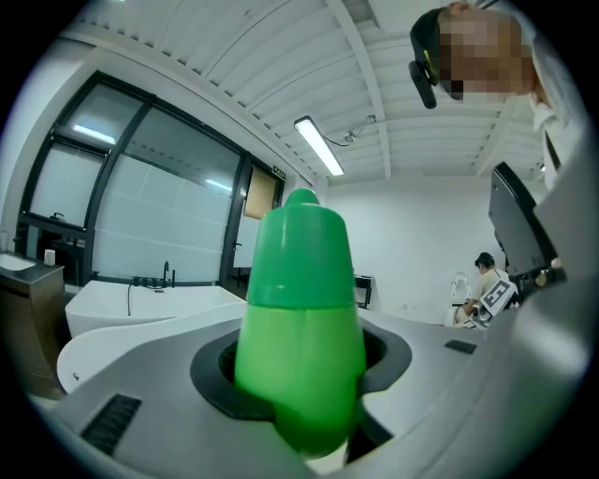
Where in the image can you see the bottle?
[300, 319]

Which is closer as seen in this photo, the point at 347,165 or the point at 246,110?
the point at 246,110

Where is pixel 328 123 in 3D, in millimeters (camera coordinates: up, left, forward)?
(1542, -388, 1571)

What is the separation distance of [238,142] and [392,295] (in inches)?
133.90

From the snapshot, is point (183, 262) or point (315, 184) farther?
point (315, 184)

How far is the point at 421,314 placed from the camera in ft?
5.517

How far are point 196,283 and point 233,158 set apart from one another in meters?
1.817

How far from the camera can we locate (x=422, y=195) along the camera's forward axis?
1.932 metres

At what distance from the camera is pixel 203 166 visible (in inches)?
58.63

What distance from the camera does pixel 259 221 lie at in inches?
89.19

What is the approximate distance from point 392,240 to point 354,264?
778 millimetres

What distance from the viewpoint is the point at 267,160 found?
2.193m

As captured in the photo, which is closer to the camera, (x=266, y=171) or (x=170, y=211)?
(x=170, y=211)

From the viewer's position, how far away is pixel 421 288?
1.764 meters

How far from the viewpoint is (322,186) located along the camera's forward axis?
2.906m

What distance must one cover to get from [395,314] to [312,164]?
10.116 feet

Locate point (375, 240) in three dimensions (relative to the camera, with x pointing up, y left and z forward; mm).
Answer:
(-51, -1314, 2286)

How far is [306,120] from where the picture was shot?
3.832ft
